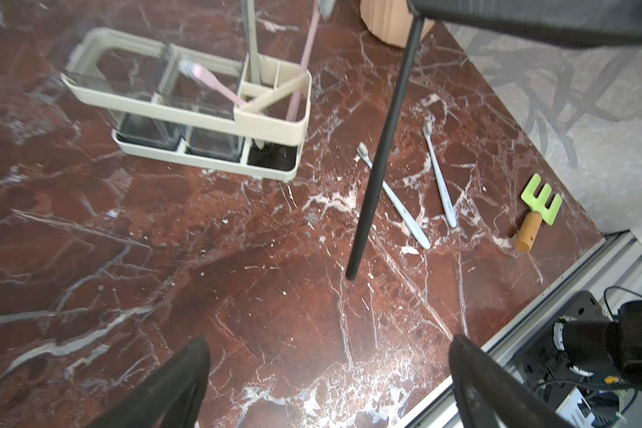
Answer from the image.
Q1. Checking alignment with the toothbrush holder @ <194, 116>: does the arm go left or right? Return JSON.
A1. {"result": "left"}

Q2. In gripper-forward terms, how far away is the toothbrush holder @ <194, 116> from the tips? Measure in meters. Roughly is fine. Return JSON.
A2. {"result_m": 0.19}

